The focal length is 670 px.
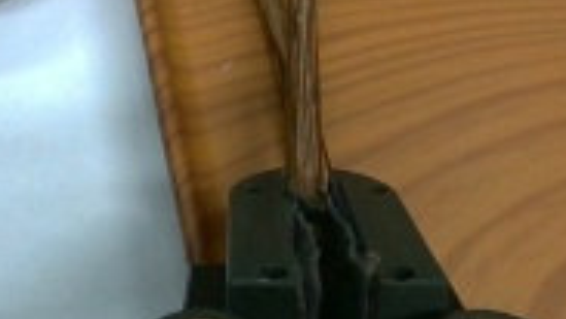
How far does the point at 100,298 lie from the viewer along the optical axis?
11.4 cm

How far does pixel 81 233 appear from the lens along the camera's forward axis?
11.9 centimetres

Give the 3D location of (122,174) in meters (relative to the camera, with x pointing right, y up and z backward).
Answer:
(-0.030, -0.003, -0.125)

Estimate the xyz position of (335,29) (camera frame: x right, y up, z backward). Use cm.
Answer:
(1.1, 2.7, -14.5)

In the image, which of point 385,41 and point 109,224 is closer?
point 109,224

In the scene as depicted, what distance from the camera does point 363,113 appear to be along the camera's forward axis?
0.448ft

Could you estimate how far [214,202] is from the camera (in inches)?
4.78

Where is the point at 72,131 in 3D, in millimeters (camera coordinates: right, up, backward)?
(-40, 5, -127)

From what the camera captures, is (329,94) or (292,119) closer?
(292,119)

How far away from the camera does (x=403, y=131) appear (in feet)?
0.447

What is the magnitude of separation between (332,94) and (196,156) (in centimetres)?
3.2

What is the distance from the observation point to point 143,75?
13.6 centimetres

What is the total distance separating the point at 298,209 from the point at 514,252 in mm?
54

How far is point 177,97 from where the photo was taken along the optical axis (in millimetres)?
125

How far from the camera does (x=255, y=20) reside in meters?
0.142

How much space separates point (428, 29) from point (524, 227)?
47 mm

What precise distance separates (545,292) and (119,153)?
0.084 metres

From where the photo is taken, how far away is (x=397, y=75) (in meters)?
0.142

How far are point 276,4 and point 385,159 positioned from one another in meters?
0.039

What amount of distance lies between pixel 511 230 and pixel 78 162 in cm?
8.3
